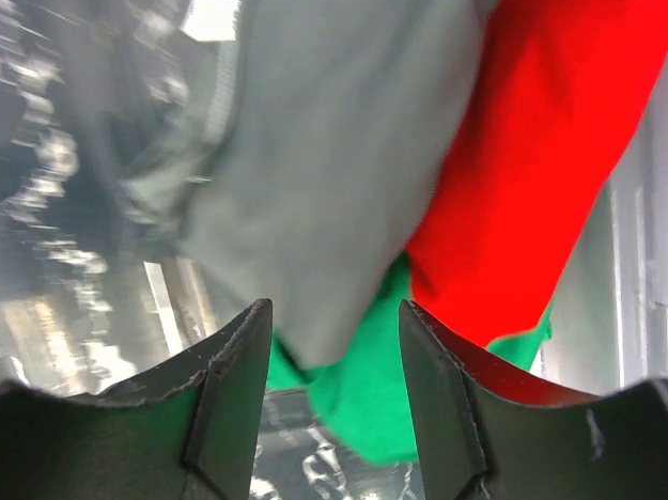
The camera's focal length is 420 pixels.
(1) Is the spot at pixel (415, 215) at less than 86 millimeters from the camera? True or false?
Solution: False
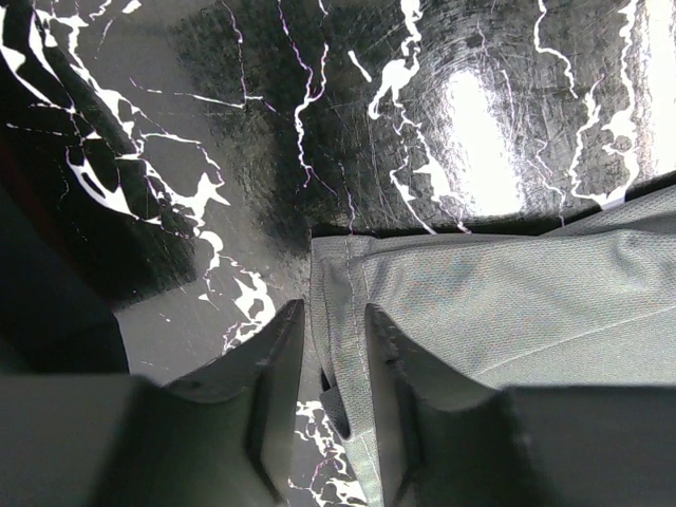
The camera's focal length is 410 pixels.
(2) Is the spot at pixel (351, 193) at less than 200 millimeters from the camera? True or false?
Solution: True
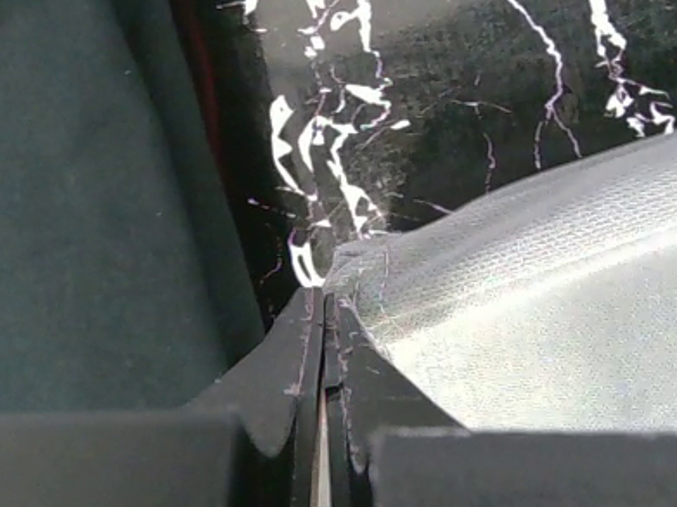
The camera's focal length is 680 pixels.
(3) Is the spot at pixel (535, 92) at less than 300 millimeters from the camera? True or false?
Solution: True
